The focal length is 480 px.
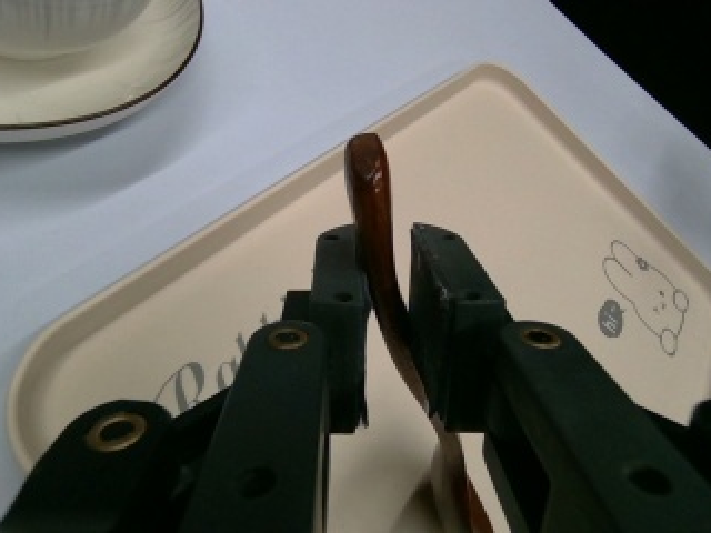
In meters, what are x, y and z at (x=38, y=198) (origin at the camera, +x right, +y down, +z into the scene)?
(-0.121, -0.026, 0.183)

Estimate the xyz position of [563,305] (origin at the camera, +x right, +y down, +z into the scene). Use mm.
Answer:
(124, 23, 287)

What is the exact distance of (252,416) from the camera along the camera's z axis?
0.059m

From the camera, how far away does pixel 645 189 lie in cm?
40.3

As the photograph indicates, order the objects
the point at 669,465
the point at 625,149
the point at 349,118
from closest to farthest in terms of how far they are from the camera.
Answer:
the point at 669,465 < the point at 349,118 < the point at 625,149

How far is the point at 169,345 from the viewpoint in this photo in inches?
7.00

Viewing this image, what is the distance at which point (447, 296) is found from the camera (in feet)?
0.272

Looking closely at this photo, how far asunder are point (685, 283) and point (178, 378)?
1.191 ft

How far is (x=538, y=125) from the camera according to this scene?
1.207 ft

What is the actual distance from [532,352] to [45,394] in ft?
0.500

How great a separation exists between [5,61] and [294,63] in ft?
0.471

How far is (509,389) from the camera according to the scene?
7.2 cm

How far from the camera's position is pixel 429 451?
20.6cm

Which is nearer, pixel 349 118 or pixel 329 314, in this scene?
pixel 329 314

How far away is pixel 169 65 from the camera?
20.7cm

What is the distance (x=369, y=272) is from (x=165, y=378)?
4.40 inches

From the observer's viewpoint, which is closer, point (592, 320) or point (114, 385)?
point (114, 385)

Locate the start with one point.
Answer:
(205, 385)
